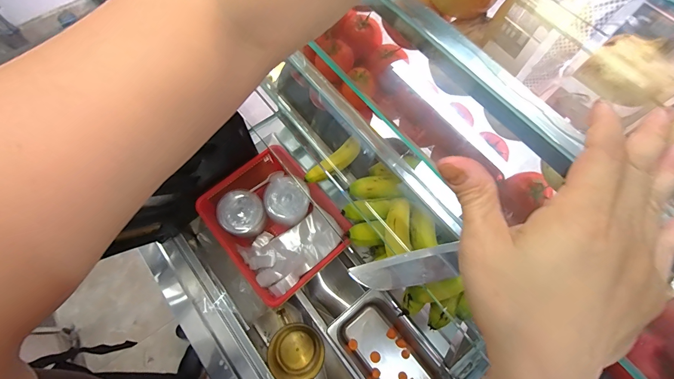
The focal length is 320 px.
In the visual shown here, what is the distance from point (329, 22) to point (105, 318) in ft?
6.467

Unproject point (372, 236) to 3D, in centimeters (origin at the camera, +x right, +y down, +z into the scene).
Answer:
(5.4, 7.1, 49.0)

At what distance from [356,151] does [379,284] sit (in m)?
0.308

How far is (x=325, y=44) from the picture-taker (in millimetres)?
568

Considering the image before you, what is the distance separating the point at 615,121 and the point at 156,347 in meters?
1.923

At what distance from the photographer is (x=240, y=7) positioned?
0.161 metres

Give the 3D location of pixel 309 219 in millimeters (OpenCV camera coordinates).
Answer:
(-78, 84, 901)

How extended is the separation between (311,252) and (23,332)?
0.732 meters

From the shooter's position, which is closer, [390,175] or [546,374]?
[546,374]

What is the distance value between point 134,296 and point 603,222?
199.3 centimetres

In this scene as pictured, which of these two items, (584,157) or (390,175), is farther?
(390,175)

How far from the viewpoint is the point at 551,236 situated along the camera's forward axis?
0.458 ft

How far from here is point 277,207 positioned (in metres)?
0.881

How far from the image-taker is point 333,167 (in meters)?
0.605

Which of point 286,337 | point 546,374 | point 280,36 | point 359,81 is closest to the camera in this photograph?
point 546,374

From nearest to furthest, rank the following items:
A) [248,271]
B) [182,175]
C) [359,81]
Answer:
[359,81] → [182,175] → [248,271]

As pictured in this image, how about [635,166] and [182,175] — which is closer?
[635,166]

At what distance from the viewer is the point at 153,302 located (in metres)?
1.662

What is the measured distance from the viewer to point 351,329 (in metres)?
0.903

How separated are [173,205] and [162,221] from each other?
0.193 ft

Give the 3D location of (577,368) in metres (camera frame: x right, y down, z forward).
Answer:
(0.099, 0.074, 0.133)

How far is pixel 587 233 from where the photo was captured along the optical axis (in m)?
0.135

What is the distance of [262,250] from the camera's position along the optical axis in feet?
2.745
